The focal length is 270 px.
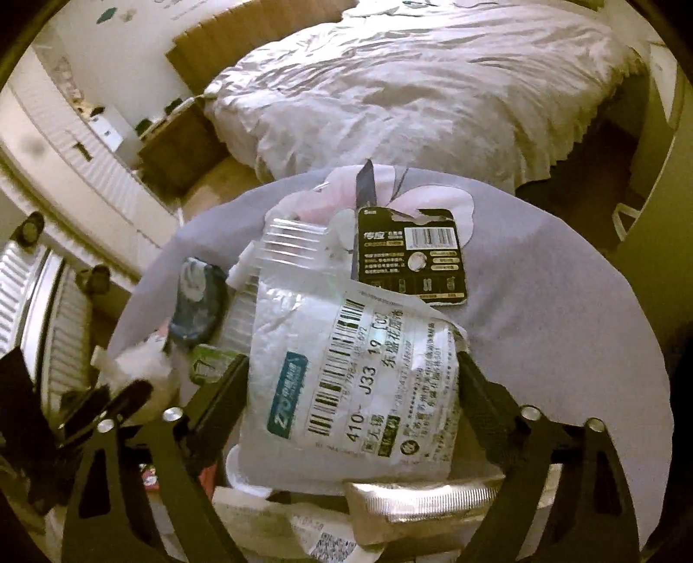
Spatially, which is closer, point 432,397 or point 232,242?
point 432,397

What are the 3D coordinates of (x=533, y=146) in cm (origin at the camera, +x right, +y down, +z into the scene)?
(33.8, -26.2, 35.2)

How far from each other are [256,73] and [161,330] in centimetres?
156.3

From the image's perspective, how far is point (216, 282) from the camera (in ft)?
0.614

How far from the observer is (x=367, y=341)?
103mm

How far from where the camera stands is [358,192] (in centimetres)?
19.2

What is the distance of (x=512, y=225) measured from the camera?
0.139 m

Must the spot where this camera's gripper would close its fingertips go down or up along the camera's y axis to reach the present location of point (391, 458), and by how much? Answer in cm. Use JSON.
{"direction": "down", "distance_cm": 3.0}

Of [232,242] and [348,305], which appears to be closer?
[348,305]

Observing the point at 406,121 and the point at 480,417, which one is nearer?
the point at 480,417

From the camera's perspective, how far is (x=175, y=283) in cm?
22.6

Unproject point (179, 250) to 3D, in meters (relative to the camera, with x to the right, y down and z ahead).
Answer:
(-0.181, -0.042, 0.242)

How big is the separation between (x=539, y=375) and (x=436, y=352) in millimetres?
61

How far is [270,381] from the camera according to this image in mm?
101

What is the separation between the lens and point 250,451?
9.6cm

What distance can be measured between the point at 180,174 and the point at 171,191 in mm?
143

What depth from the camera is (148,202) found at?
1076mm

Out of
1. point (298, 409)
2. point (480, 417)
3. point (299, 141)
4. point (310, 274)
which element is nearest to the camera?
point (480, 417)

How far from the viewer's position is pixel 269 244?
0.665 ft

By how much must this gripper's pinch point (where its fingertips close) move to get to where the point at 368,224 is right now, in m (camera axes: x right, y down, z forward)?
(0.011, -0.076, 0.031)

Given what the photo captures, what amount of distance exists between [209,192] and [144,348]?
1.537 meters

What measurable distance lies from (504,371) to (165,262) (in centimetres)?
32.0

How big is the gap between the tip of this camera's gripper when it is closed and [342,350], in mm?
30

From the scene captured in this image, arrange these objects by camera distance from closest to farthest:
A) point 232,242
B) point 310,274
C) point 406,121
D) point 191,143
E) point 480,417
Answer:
1. point 480,417
2. point 310,274
3. point 232,242
4. point 406,121
5. point 191,143

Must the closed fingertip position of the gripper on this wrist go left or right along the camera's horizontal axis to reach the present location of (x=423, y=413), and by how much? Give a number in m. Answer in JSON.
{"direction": "right", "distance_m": 0.028}

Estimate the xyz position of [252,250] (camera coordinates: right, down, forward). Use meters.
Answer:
(-0.073, -0.029, 0.191)

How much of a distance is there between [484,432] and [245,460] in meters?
0.099
